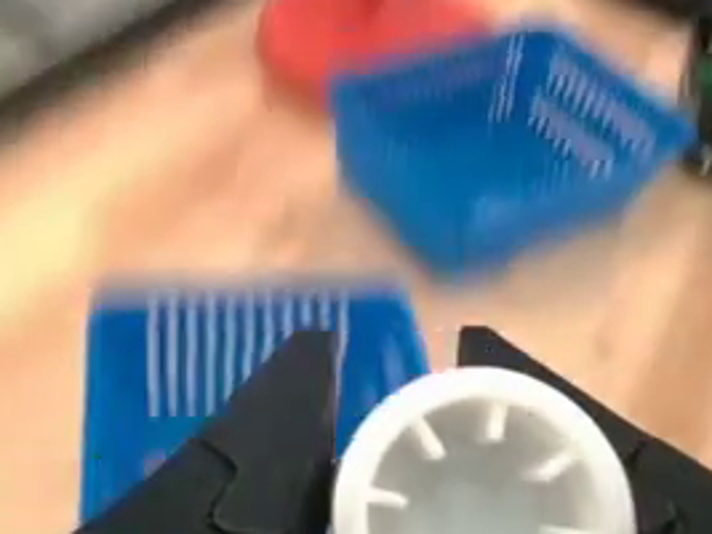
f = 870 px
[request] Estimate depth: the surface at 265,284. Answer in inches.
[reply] 15.3 inches.
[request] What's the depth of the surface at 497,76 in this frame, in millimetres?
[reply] 474 millimetres.
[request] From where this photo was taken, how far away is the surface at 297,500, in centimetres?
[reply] 6.5 centimetres.
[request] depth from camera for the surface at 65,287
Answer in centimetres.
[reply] 37.1 centimetres.
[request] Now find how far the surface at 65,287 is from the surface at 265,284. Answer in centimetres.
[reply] 8.7 centimetres.
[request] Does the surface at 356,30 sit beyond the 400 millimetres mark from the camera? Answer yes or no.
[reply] Yes.
